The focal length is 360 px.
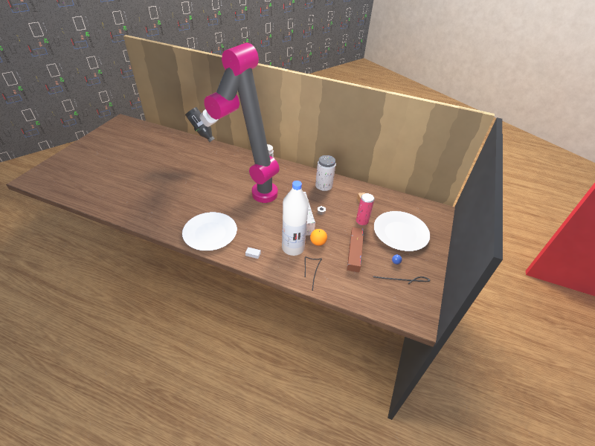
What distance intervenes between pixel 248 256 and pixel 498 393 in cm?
137.0

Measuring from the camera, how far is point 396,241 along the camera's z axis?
1.452 m

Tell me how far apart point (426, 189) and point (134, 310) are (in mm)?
1649

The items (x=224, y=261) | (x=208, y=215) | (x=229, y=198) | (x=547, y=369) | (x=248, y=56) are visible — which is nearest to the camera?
(x=248, y=56)

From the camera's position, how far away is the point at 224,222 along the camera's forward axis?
1.473 metres

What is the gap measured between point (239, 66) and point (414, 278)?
961 millimetres

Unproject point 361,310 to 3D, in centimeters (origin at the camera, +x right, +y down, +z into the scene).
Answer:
(21.6, 29.3, 122.3)

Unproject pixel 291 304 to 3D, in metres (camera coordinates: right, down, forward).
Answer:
(-0.031, 0.449, 2.014)

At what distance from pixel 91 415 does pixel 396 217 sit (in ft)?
5.114

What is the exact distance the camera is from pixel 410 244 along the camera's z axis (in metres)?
1.438

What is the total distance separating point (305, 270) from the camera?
1.325 metres

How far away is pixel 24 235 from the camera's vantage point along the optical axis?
2278 mm

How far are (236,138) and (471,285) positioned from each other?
1540 millimetres

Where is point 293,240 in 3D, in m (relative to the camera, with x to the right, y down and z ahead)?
(-0.015, 0.063, 1.320)

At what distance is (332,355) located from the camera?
1.815 m

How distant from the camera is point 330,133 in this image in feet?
6.041

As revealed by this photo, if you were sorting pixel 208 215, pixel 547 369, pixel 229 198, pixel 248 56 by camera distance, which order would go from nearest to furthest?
pixel 248 56
pixel 208 215
pixel 229 198
pixel 547 369

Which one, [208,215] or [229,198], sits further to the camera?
[229,198]

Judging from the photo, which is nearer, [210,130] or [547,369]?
[210,130]

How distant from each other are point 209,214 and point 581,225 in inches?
74.28

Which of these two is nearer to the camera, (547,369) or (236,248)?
(236,248)

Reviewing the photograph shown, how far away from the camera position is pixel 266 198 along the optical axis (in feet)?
5.128

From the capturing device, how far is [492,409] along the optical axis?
1667mm
